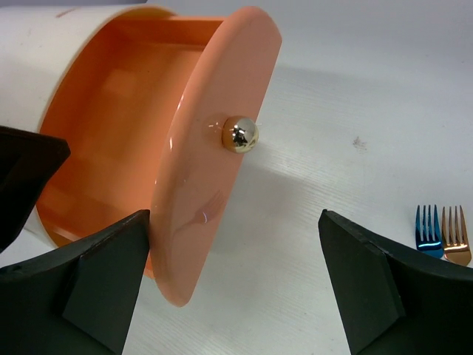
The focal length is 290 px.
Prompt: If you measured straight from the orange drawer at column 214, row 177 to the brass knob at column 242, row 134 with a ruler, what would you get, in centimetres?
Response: 2.9 centimetres

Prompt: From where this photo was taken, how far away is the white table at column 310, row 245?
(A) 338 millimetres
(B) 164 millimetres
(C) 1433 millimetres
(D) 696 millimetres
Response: (A)

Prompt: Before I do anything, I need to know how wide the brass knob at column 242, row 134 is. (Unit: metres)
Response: 0.020 metres

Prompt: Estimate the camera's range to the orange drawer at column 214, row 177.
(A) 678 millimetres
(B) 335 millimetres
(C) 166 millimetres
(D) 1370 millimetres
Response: (C)

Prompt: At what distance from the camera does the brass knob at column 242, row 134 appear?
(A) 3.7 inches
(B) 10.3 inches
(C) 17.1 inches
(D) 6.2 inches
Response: (D)

